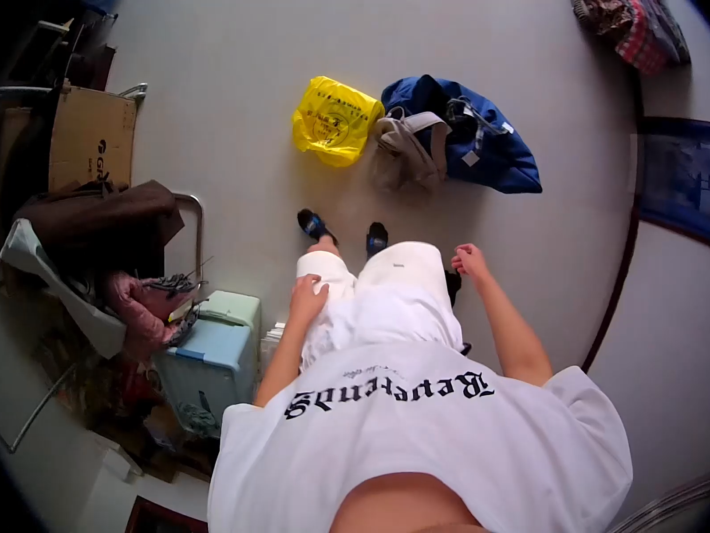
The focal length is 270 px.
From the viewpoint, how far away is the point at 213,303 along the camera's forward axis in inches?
48.21

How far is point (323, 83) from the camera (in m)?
1.108

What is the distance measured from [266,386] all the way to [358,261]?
3.563 feet

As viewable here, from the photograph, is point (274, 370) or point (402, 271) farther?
point (402, 271)

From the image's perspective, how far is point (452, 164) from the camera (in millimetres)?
1123

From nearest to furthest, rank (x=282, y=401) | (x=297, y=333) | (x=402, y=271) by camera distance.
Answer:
(x=282, y=401) < (x=297, y=333) < (x=402, y=271)

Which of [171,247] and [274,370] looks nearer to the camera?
[274,370]

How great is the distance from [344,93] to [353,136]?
0.238 metres

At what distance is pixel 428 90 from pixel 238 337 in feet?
4.471

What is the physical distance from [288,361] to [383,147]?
1.135 metres

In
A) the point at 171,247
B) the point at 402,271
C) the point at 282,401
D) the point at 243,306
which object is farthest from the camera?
the point at 243,306

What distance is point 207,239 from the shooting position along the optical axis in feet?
4.699

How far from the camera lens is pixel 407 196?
4.358ft

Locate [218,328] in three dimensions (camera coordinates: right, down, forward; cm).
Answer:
(-62.7, 28.0, 111.6)

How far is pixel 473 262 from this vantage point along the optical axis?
626mm

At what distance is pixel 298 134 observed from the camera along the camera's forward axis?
1189mm

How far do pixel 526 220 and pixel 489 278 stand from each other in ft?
5.811

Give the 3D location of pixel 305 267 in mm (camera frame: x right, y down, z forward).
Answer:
(-154, 3, 847)

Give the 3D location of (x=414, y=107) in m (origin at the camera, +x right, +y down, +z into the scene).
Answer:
(0.249, -0.693, 1.018)

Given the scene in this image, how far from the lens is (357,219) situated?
143.7cm

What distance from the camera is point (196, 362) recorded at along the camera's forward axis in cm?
89.3

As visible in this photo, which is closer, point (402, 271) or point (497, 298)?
point (497, 298)

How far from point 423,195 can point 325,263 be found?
720 millimetres
